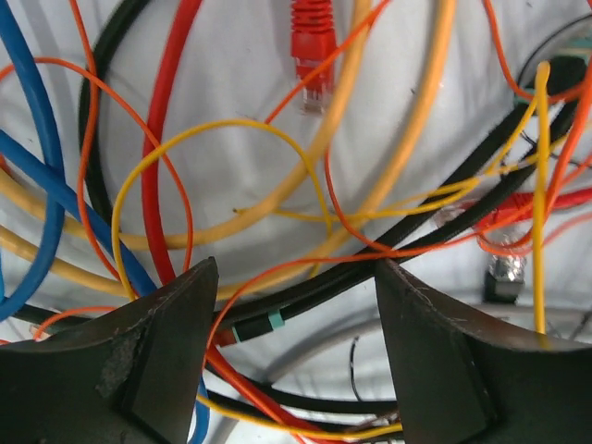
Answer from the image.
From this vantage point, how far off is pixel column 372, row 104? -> about 13.6 cm
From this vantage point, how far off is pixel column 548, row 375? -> about 4.8 cm
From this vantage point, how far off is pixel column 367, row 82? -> about 13.3 cm
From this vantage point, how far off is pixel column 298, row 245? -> about 15.5 cm
